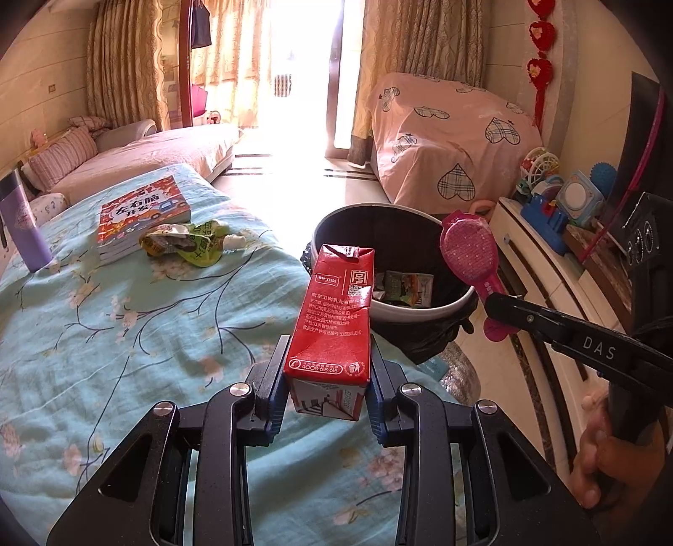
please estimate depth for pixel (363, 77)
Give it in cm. 149.2
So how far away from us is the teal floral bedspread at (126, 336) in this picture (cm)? 20.3
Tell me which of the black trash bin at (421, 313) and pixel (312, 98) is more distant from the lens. pixel (312, 98)
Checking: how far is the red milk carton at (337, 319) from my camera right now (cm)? 10.7
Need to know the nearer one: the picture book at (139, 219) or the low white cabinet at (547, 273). picture book
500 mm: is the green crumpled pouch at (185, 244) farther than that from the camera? No
